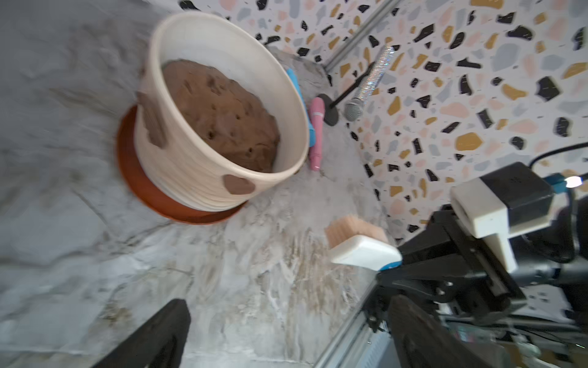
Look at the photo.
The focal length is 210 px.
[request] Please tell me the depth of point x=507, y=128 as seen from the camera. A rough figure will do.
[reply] 592 mm
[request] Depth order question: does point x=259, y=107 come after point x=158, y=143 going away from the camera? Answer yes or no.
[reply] yes
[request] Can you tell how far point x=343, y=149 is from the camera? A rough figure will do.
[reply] 724 mm
